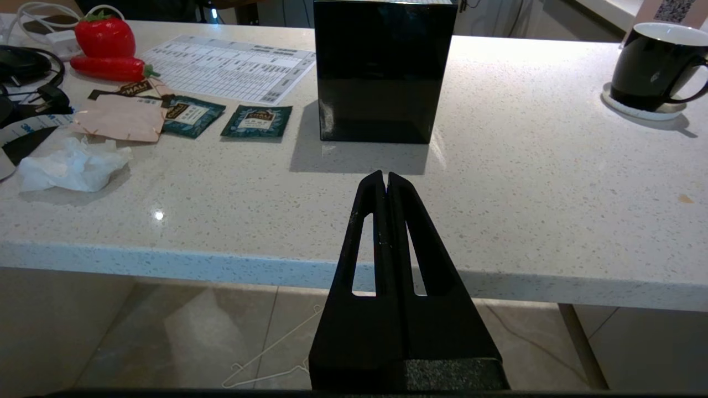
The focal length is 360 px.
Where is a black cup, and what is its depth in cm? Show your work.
Pixel: (662, 57)
Endpoints: (656, 109), (669, 23)
Size in the image = √((669 − 656)² + (109 − 23)²) = 87 px
Real size ≈ 11.7 cm
Distance from the camera = focal length × real size ÷ size in the image = 360 × 11.7 ÷ 87 = 48.4 cm
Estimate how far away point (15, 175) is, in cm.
34.9
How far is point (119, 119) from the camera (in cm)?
40.4
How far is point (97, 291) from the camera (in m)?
1.090
